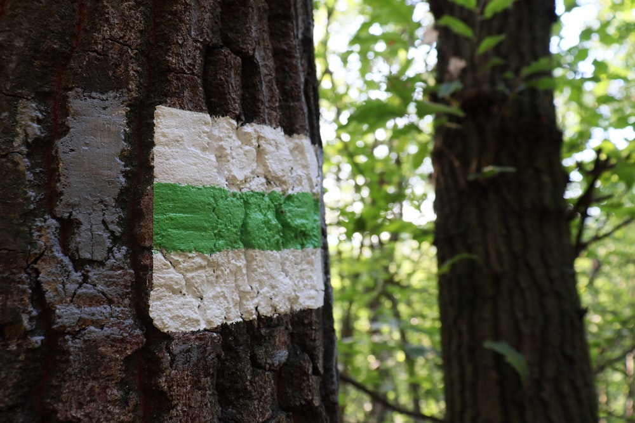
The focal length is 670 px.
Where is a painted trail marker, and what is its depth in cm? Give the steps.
Location: (232, 222)
Opposite edges: (226, 117), (237, 319)
Size in the image = sqrt((237 - 226)^2 + (319 - 117)^2) = 202 px
Actual size: about 10.7 cm
Depth = focal length * actual size / size in the image = 670 * 10.7 / 202 = 35.5 cm
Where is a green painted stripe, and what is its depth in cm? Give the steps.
Location: (233, 219)
Opposite edges: (155, 215), (319, 223)
Size in the image = sqrt((319 - 155)^2 + (223 - 215)^2) = 164 px
Actual size: about 8.7 cm
Depth = focal length * actual size / size in the image = 670 * 8.7 / 164 = 35.5 cm
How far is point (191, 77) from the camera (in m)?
0.35
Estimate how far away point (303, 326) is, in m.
0.39
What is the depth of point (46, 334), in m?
0.31
